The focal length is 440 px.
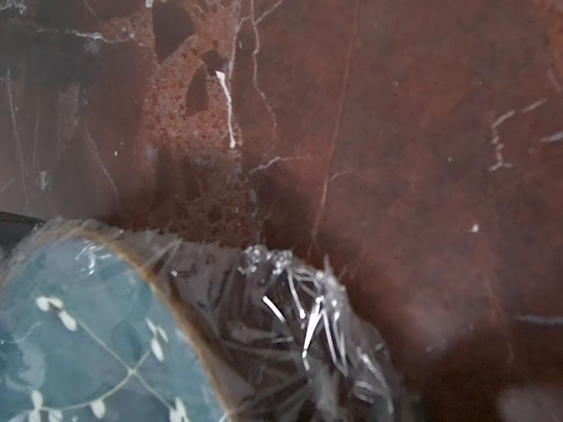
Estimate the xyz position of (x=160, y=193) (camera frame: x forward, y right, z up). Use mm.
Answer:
(186, -43, 7)

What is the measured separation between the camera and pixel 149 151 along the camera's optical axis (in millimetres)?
192

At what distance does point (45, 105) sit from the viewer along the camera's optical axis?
27.1cm

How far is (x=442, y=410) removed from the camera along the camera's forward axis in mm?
99

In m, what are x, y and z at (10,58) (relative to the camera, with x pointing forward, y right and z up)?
(0.314, -0.160, 0.090)

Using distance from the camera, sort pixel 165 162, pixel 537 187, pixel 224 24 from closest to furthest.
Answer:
pixel 537 187
pixel 224 24
pixel 165 162

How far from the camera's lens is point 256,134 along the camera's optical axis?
14.4 cm

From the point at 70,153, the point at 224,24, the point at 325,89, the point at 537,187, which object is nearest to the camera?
the point at 537,187

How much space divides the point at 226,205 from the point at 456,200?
83 millimetres

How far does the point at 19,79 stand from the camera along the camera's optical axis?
30.1 centimetres

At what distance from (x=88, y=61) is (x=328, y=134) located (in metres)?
0.157

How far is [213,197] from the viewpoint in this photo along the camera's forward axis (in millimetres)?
161

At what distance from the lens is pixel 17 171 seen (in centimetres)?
29.9

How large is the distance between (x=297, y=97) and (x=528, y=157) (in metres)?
0.070

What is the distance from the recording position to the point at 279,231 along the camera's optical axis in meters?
0.137

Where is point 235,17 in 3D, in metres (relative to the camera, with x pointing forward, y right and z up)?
(0.152, -0.015, 0.061)

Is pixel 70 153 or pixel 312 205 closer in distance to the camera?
pixel 312 205

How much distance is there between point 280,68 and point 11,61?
241 mm

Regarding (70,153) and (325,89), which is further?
(70,153)

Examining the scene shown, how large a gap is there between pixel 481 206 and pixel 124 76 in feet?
0.550

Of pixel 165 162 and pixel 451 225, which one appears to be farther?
pixel 165 162

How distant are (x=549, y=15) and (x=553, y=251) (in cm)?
4.5

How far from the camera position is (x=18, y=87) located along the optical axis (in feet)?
0.987
